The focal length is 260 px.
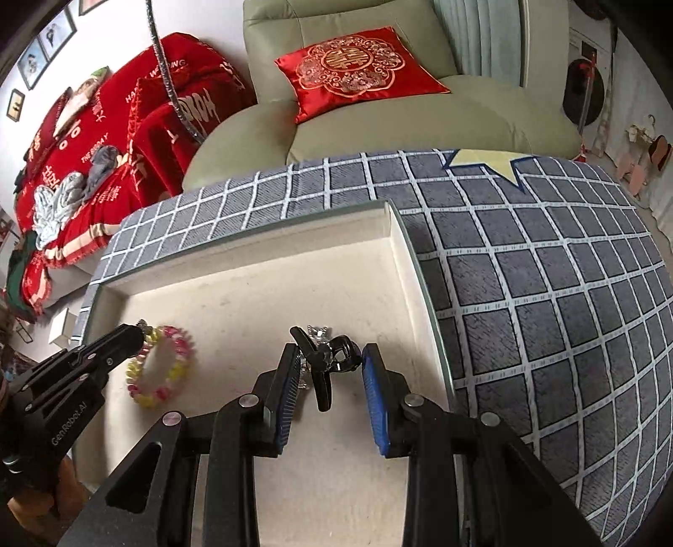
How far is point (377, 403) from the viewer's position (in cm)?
7.5

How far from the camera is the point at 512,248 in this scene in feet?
0.509

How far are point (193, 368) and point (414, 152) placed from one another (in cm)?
27.9

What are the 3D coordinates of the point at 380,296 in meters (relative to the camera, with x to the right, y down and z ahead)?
(0.032, 0.005, 0.159)

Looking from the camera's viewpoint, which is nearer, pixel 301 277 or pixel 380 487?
pixel 380 487

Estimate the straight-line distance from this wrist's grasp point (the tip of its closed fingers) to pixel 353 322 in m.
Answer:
0.032

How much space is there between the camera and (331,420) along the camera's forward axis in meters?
0.126

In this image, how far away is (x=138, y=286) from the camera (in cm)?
20.1

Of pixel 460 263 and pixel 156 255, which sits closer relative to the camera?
pixel 460 263

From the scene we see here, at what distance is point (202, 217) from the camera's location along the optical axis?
0.256 metres

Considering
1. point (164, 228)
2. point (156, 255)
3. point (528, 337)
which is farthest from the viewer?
point (164, 228)

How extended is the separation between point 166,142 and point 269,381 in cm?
77.3

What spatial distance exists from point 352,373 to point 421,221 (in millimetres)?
121

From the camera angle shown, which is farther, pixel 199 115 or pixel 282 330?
pixel 199 115

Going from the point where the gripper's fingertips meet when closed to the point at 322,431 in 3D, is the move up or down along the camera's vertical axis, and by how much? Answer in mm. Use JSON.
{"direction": "down", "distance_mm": 41}

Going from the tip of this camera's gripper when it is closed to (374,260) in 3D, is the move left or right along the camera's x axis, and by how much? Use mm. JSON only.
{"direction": "right", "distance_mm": 29}

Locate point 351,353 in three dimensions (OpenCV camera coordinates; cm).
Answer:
(1.0, 3.1, 11.9)

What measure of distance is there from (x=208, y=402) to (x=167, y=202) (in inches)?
11.04

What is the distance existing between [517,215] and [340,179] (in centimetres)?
16.5

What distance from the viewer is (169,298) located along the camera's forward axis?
196mm

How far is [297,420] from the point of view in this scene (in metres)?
0.129

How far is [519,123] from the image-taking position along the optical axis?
362mm

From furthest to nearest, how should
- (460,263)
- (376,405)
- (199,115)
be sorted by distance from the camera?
1. (199,115)
2. (460,263)
3. (376,405)

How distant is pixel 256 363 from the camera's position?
0.151 metres

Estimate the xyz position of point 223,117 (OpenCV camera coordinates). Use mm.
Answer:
(-435, -700, 834)

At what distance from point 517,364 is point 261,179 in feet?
0.925

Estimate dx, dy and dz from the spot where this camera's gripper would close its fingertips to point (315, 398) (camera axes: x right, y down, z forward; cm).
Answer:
(-0.9, 2.5, 0.5)
